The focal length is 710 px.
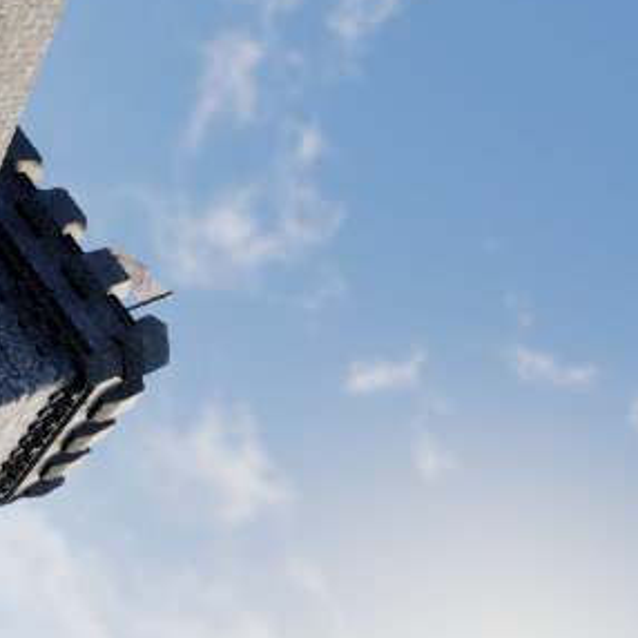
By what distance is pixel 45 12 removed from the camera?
40.0ft

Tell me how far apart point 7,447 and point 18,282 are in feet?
18.6

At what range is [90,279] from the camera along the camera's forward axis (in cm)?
2197

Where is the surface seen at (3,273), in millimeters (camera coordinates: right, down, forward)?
(-9810, -1280, 21113)

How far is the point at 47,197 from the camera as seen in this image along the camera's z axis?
2270 centimetres

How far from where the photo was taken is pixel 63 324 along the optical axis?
20976 mm

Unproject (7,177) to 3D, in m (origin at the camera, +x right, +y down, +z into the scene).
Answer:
(-10.25, -4.39, 22.83)

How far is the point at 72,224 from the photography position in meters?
22.9

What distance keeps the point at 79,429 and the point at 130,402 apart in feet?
7.51

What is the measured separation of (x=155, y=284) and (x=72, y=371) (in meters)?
7.55

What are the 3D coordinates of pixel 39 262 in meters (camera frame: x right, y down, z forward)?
(-8.86, -1.63, 21.62)

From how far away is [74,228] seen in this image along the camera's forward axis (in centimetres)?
2323

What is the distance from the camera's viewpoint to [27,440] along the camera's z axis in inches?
916

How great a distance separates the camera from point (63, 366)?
67.4ft

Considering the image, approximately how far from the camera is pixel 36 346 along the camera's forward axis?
20.2m
